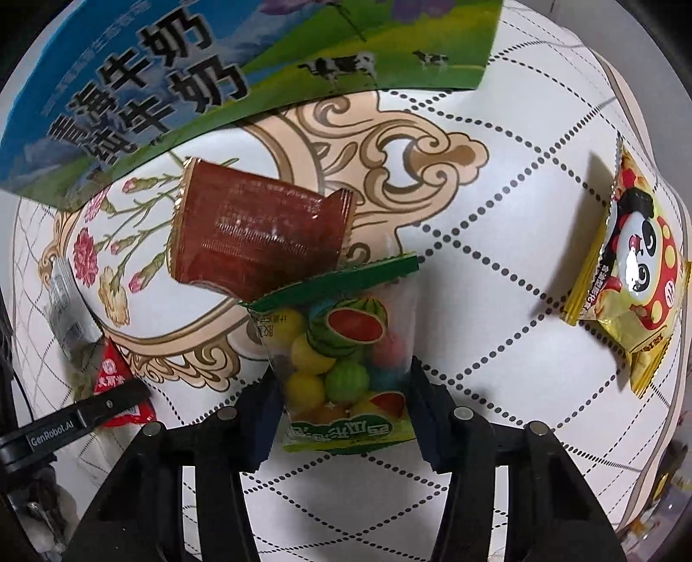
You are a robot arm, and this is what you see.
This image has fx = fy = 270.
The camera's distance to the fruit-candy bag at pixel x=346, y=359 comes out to 92 mm.
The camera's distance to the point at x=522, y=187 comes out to 98 mm.
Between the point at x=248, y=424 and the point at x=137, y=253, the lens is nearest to the point at x=248, y=424.
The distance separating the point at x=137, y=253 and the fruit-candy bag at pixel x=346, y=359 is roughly 154 mm.
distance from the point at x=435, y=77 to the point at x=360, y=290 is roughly 117 mm
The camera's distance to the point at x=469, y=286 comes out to 107 mm.
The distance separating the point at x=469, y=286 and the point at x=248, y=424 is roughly 102 mm.
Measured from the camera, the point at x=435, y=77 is 97 mm away.
